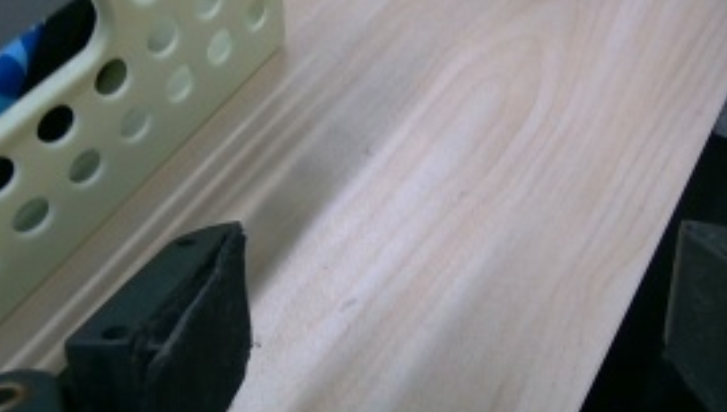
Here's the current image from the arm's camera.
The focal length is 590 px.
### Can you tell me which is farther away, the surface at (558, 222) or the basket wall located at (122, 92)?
the surface at (558, 222)

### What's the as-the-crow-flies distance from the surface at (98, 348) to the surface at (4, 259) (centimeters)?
roughly 8.0cm

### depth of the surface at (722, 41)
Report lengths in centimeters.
roughly 19.1cm

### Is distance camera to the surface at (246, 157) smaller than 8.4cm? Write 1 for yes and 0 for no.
0

